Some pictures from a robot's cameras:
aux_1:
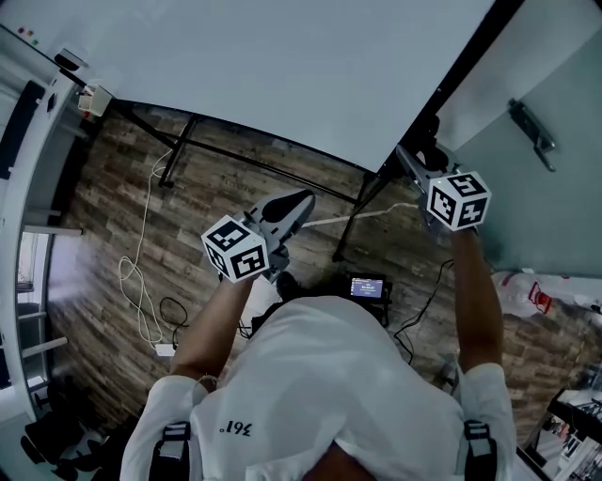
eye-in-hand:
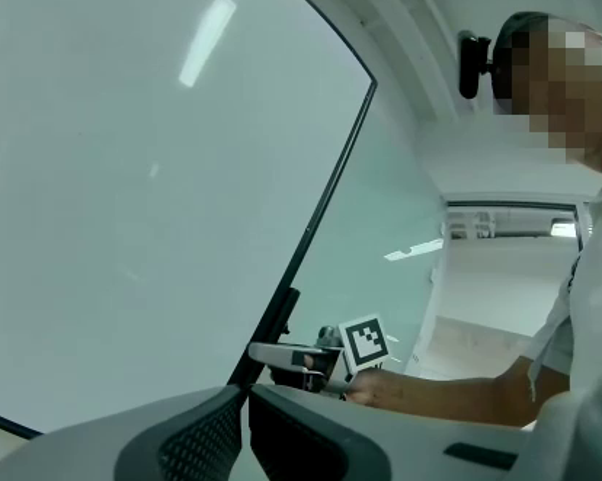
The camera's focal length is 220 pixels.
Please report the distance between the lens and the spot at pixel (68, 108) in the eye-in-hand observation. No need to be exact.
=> ~13 cm.
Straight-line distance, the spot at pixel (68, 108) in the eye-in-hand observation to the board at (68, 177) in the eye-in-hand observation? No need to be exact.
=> ~8 cm.
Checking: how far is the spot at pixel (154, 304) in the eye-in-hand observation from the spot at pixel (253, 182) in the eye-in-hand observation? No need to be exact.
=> ~20 cm.
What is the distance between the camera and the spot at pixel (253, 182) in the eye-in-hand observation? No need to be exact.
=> ~29 cm.
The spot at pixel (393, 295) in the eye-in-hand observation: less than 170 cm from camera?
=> Yep.
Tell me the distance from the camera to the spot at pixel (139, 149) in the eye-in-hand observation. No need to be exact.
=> ~19 cm.
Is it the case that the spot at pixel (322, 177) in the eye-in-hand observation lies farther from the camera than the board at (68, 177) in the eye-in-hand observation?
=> Yep.
